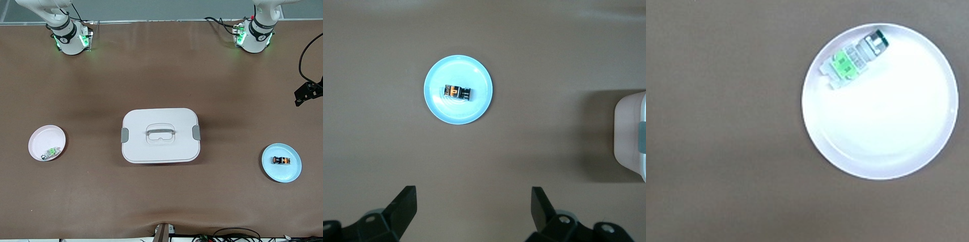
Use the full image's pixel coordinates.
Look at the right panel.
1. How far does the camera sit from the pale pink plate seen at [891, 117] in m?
0.616 metres
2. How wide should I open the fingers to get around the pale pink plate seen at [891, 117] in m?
0.186 metres
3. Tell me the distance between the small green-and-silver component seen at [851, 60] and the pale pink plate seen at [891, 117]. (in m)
0.085 metres
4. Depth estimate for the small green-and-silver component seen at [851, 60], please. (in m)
0.581 metres
